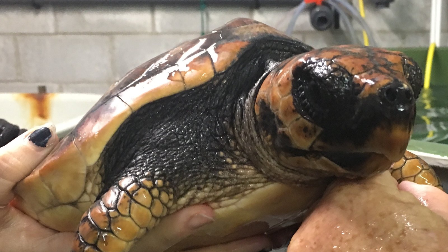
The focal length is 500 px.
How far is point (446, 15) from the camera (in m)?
2.12
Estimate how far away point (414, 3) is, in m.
2.13
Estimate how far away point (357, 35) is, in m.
2.13
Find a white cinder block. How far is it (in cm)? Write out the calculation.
Location: (104, 19)
Opposite edges: (56, 19), (151, 19)
Size in pixels = 151 - 56 = 95 px
Actual size: about 39.0 cm
Distance = focal length * actual size / size in pixels = 500 * 39.0 / 95 = 205.3 cm
